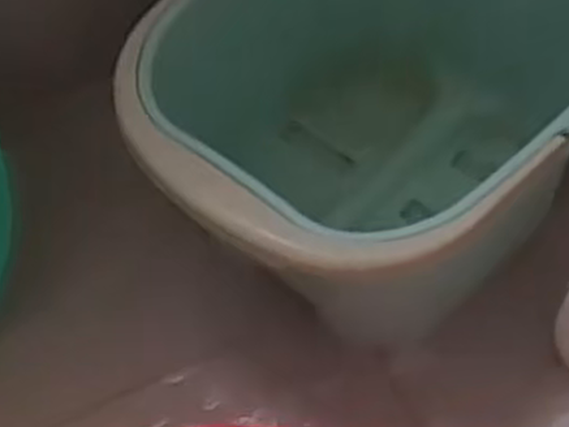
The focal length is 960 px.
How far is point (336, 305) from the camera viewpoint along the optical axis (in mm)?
788

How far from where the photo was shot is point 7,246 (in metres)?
0.789

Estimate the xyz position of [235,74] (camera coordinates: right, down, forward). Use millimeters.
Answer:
(-44, -123, 877)

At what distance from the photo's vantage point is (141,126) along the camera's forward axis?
0.651 metres

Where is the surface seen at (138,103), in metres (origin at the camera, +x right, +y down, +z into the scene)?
(-0.099, -0.074, 0.666)

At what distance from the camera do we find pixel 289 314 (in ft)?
2.618

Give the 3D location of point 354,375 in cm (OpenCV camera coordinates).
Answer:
(5.8, 13.4, 78.1)

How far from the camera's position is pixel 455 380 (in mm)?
768

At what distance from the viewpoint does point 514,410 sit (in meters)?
0.758

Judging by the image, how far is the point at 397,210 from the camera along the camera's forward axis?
855 millimetres

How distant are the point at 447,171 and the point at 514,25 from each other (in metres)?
0.152

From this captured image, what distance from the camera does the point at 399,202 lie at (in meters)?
0.856

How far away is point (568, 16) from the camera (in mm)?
716
